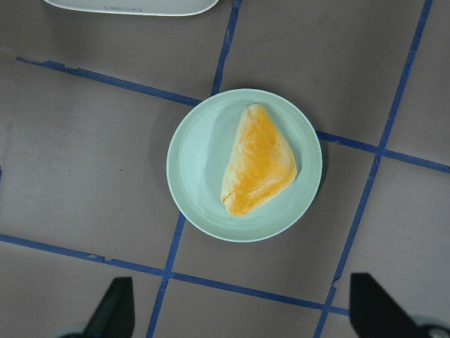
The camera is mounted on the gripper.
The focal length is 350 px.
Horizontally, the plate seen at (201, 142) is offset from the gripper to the left.
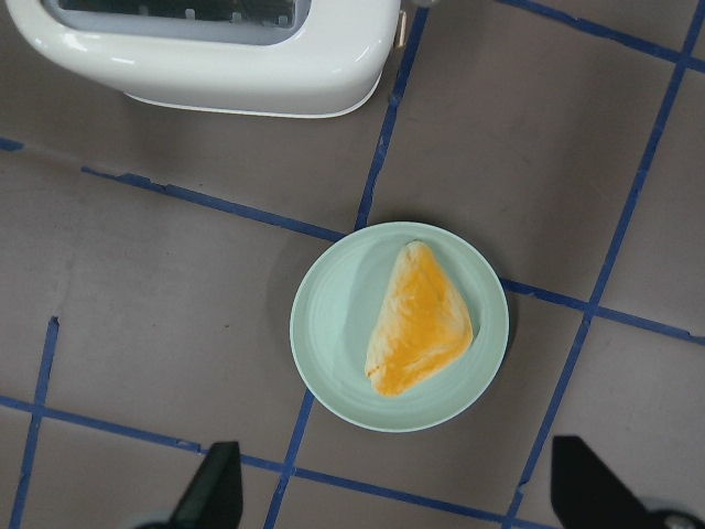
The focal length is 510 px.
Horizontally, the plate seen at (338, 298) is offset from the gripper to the left.
